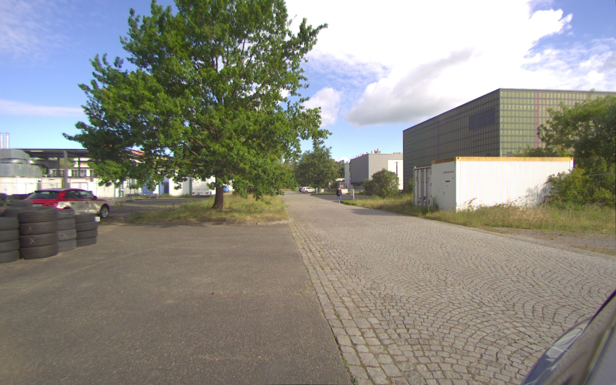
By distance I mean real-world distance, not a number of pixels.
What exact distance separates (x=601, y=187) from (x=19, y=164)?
61.4m

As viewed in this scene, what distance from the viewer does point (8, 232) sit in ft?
21.4

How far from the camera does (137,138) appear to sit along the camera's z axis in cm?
1197

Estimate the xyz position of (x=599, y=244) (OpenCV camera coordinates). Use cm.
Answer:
(721, 131, 778)

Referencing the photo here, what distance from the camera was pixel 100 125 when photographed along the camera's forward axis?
1445cm

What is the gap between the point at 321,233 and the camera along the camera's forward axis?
10.8m

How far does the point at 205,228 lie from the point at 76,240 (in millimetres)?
4190

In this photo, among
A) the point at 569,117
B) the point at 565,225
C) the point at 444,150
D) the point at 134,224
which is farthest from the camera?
the point at 444,150

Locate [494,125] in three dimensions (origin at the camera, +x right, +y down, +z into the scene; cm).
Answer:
(1875, -603, 3136)

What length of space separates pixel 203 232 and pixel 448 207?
1234 centimetres

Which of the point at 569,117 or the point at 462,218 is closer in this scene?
the point at 462,218

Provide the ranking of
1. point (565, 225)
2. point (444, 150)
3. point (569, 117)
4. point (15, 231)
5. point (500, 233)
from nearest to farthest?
point (15, 231) → point (500, 233) → point (565, 225) → point (569, 117) → point (444, 150)

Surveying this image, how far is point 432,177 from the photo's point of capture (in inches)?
697

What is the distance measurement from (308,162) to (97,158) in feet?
191

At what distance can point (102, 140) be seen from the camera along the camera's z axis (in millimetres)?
11990

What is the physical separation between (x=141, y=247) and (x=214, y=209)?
807 cm

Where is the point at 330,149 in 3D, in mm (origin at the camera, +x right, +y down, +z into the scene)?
(5860, -8427, 71095)

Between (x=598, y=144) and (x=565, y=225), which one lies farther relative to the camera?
(x=598, y=144)

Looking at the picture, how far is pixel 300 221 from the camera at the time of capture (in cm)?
1498

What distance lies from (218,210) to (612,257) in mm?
13929

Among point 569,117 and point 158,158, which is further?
point 569,117

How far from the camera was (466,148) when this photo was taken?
3597 centimetres

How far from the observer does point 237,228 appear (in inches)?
456
